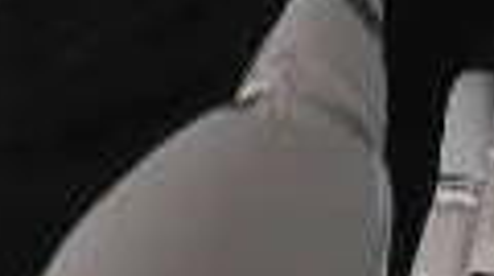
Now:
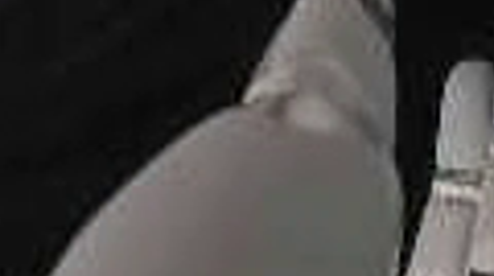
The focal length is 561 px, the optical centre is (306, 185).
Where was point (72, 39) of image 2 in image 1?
[75, 29]
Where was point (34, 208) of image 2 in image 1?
[33, 195]
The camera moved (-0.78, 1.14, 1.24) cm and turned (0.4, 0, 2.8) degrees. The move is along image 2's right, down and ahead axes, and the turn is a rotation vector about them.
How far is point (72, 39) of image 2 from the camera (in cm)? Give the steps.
In image 1: (75, 29)
Lens distortion: too large to triangulate
Depth by eye ≈ 98.4 cm
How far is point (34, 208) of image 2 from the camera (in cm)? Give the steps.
In image 1: (33, 195)
Lens distortion: too large to triangulate
Depth by eye ≈ 84.7 cm
